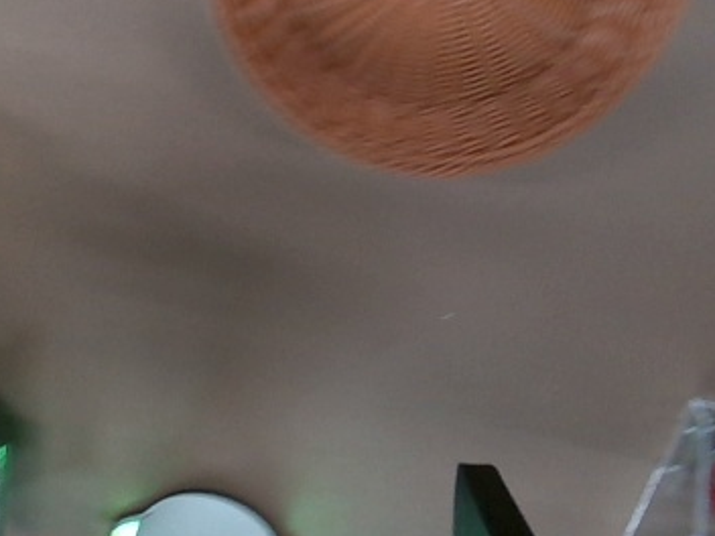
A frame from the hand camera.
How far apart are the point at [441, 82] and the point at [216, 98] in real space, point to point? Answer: 16.6 centimetres.
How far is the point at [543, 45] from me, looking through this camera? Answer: 53.1 centimetres.
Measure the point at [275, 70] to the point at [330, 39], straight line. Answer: 4.5 centimetres.
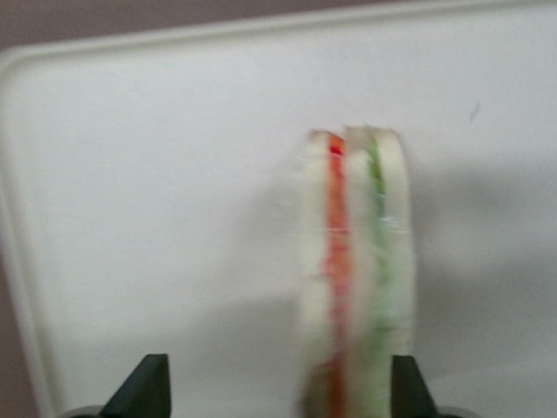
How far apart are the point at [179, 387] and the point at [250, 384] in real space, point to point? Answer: 4.1 centimetres.
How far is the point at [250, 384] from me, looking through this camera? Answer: 27.2 centimetres.
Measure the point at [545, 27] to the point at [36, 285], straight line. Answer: 30.0 centimetres.
